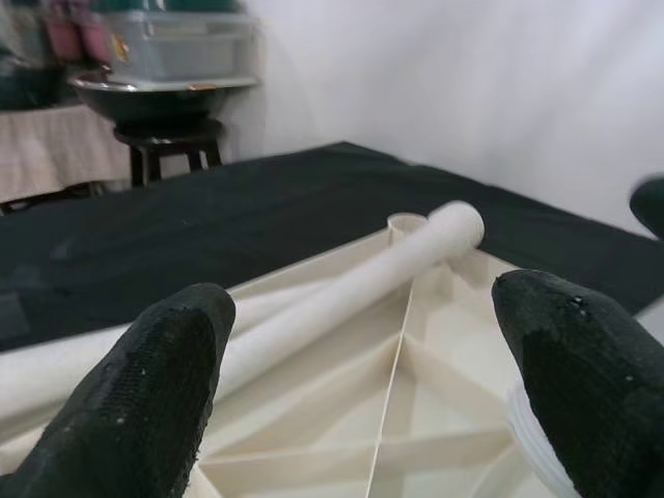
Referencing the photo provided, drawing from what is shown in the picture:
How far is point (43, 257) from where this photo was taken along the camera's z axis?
437 mm

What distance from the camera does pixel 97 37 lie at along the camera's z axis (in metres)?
1.08

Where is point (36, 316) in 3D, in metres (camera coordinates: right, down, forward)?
(-0.253, 0.056, 0.352)

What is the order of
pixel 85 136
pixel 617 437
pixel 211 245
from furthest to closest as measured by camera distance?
1. pixel 85 136
2. pixel 211 245
3. pixel 617 437

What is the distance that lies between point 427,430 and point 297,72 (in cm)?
84.3

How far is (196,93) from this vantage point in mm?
919

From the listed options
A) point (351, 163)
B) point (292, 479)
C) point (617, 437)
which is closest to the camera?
point (617, 437)

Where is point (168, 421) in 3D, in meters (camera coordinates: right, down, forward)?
(-0.027, 0.027, 0.067)

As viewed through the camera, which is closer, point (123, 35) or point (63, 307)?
point (63, 307)

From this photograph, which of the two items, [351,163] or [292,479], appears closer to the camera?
[292,479]

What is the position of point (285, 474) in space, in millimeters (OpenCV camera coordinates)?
(-28, 121, 227)

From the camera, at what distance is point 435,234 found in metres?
0.40

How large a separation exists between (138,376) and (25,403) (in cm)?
22.6

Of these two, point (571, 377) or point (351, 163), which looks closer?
point (571, 377)

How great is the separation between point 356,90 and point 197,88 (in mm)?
343

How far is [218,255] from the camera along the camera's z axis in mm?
464

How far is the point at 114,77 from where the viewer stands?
0.95 metres

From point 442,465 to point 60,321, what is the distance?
316 millimetres

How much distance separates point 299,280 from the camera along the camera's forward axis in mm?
364

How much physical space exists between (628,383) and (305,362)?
25.1cm

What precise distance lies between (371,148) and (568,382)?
82.7 centimetres

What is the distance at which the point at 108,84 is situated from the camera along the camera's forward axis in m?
0.89

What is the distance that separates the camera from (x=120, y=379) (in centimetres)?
6.5
